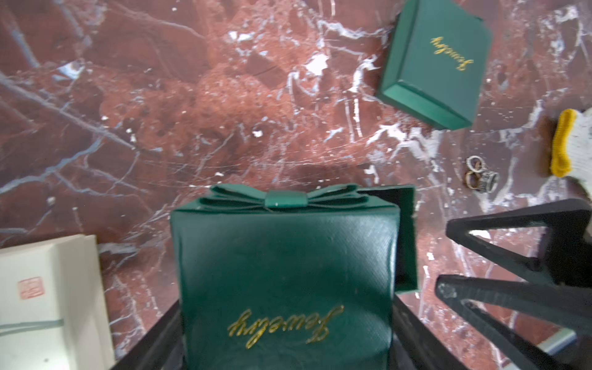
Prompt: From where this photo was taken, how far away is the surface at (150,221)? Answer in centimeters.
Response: That's 14.6 centimeters.

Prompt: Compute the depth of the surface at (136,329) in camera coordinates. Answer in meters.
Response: 0.143 meters or so.

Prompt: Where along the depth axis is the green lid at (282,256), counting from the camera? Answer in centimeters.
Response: That's 7.6 centimeters.

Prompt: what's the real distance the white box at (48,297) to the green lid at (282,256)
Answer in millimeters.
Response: Best guess: 121 millimeters.

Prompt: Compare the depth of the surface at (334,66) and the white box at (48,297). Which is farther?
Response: That would be the surface at (334,66).

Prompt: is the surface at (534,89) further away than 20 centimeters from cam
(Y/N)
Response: Y

